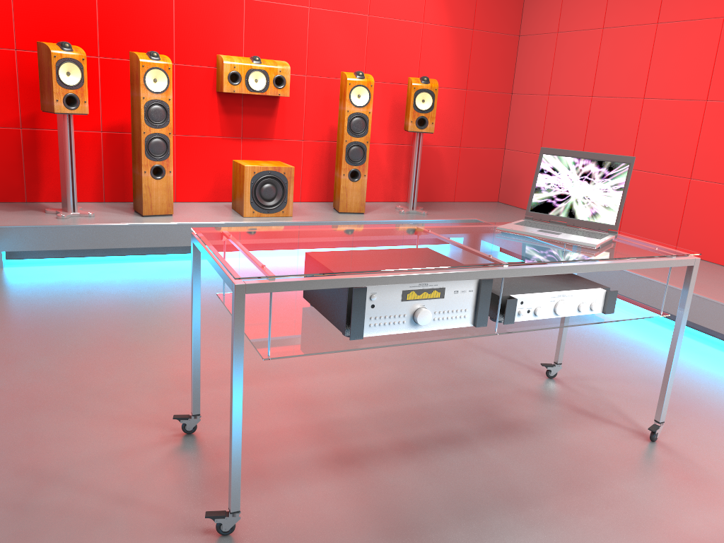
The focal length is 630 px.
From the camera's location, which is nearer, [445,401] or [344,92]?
[445,401]

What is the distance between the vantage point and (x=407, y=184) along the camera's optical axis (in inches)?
218

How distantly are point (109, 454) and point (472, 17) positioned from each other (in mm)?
4732

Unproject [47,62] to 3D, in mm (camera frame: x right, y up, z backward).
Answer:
(-1862, 1238, -3715)

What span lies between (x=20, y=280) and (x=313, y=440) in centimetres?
228

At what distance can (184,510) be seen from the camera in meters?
1.69

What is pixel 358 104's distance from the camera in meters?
4.60

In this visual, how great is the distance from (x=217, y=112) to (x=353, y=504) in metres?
3.63

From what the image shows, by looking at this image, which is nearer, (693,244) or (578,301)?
(578,301)

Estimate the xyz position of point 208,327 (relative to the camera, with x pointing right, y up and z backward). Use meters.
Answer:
(-0.73, -0.27, -3.00)

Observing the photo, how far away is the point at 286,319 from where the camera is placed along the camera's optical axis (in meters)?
1.78

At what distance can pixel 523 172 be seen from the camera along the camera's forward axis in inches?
223

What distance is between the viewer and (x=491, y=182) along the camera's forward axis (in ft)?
19.4

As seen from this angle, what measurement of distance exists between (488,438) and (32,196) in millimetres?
3646

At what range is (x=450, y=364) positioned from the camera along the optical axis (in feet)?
9.10

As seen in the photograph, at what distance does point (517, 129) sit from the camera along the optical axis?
18.7 ft

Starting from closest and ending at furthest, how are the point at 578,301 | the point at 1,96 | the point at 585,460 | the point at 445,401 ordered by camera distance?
the point at 578,301 < the point at 585,460 < the point at 445,401 < the point at 1,96

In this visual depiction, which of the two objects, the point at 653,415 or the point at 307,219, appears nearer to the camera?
the point at 653,415

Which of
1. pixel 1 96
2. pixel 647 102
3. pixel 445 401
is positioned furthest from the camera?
pixel 647 102

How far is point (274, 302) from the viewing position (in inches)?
75.6

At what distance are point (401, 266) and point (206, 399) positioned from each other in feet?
3.51

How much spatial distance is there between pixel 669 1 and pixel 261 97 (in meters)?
2.94

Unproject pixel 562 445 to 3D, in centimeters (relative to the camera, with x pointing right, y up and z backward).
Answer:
(69, -60, -216)
